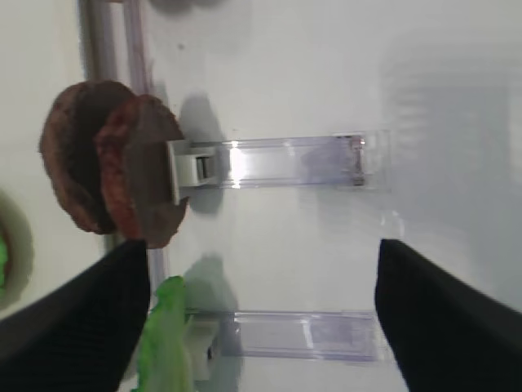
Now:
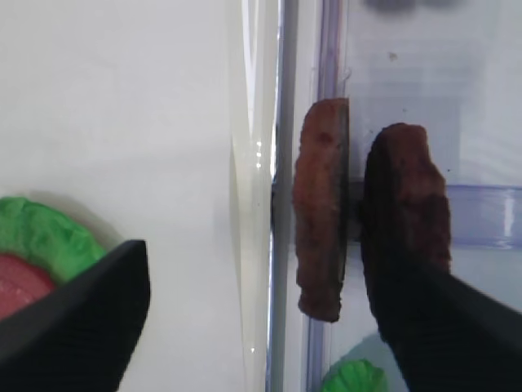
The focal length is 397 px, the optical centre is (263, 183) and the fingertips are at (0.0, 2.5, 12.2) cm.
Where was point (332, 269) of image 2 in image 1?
[67, 190]
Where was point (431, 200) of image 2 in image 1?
[108, 139]
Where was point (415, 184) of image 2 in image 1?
[107, 129]
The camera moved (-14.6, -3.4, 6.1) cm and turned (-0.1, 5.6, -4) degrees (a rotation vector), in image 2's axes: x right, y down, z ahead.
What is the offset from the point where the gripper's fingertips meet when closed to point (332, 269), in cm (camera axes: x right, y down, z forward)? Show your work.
Same point in image 1: (67, 190)
Lens distortion: small
Corrected for the turn = (67, 190) rotated by (0.1, -5.6, 4) degrees = (16, 174)
Shift in x = 16 − 332 = -316 px
Pixels from centre = 16 − 263 = -247 px
Depth = (focal length × move right − pixels from centre × move ahead) / shift = (397 × (-14.6) − (-247) × 6.1) / (-316) = (-5796.2 − (-1506.7)) / (-316) = -4289.5 / (-316) = 13.6 cm
Right of the camera = (x − centre x) × depth / focal length = (332 − 263) × 13.6 / 397 = 2.4 cm
Down from the camera = (y − centre y) × depth / focal length = (269 − 183) × 13.6 / 397 = 2.9 cm
Offset = (right, down, depth) − fingertips = (2.4, 2.9, 13.6) − (0.0, 2.5, 12.2) = (2.4, 0.4, 1.4) cm
Between the fingers? maybe
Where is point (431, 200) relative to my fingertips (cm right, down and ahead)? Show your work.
Same point in image 1: (108, 139)
Lens distortion: small
Corrected for the turn = (108, 139) rotated by (0.1, -5.6, 4) degrees = (65, 124)
Shift in x = 65 − 431 = -366 px
Pixels from centre = 65 − 263 = -198 px
Depth = (focal length × move right − pixels from centre × move ahead) / shift = (397 × (-14.6) − (-198) × 6.1) / (-366) = (-5796.2 − (-1207.8)) / (-366) = -4588.4 / (-366) = 12.5 cm
Right of the camera = (x − centre x) × depth / focal length = (431 − 263) × 12.5 / 397 = 5.3 cm
Down from the camera = (y − centre y) × depth / focal length = (200 − 183) × 12.5 / 397 = 0.5 cm
Offset = (right, down, depth) − fingertips = (5.3, 0.5, 12.5) − (0.0, 2.5, 12.2) = (5.3, -2.0, 0.3) cm
Between the fingers? no
